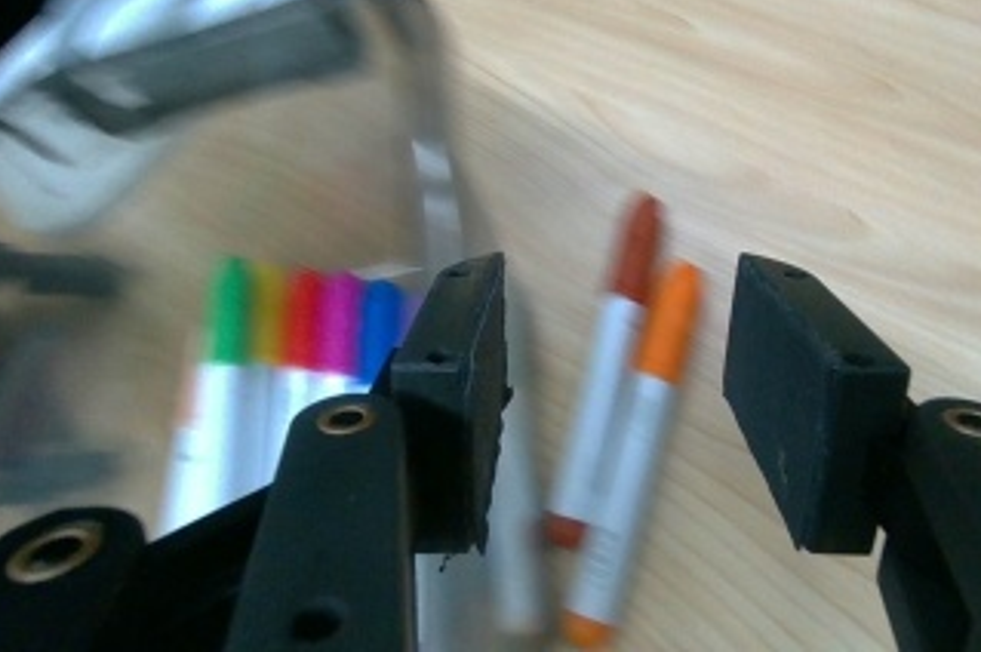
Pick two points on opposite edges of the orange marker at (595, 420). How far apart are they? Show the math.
True size ≈ 13.2 cm
Edge pixels: (562, 547), (654, 202)
Size in the image = √((654 - 562)² + (547 - 202)²) = 357 px
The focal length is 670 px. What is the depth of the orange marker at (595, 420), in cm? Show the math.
Distance = focal length × true size / size in the image = 670 × 13.2 / 357 = 24.8 cm
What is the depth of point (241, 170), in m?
0.352
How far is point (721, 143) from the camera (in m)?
0.284
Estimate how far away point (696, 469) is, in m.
0.232
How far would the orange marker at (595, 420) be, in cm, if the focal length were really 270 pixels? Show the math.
Distance = focal length × true size / size in the image = 270 × 13.2 / 357 = 10.0 cm
